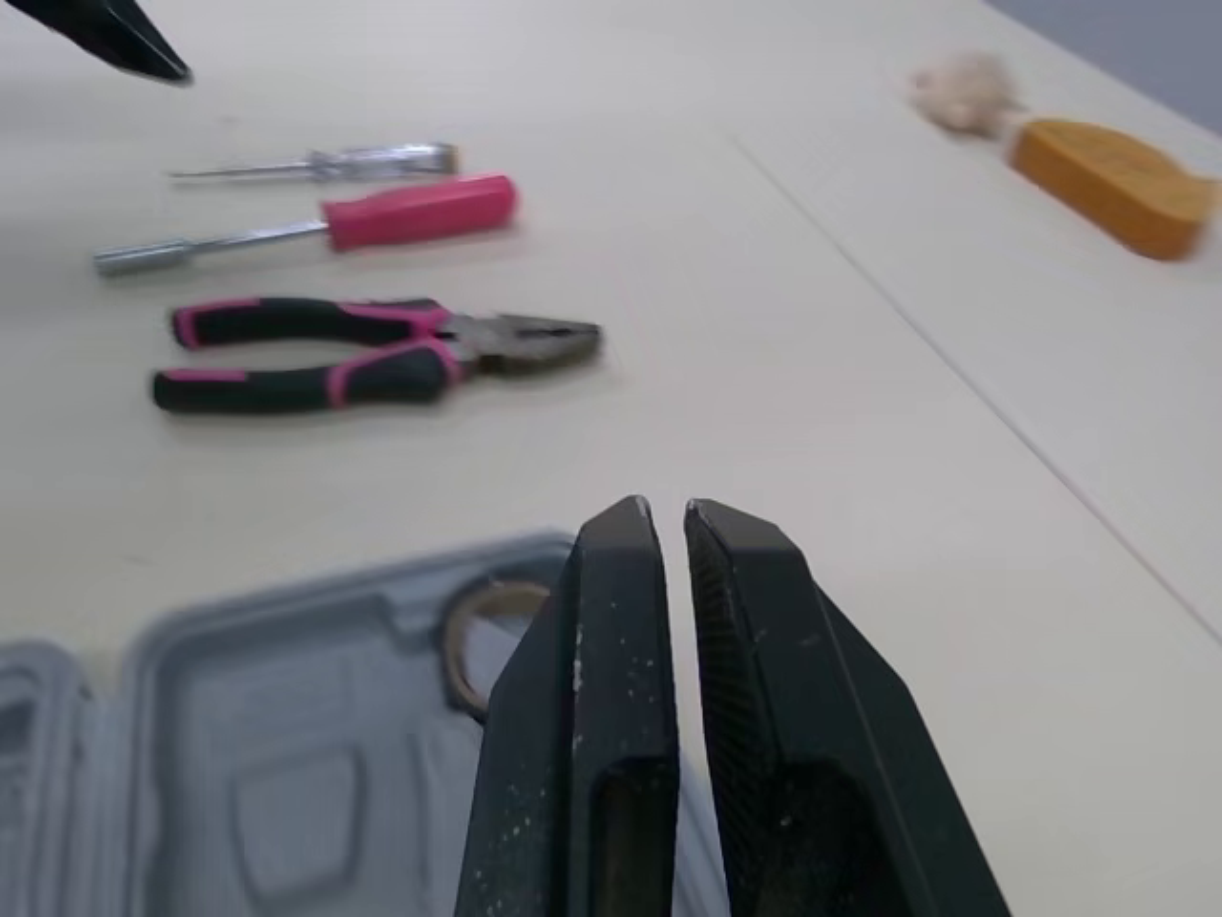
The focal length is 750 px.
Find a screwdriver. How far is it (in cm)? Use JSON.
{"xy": [464, 205], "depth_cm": 33.0}
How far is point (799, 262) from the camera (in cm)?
35.9
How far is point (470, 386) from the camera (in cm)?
27.4
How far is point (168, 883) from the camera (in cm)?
15.5
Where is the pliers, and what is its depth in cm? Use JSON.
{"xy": [430, 344], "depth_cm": 26.4}
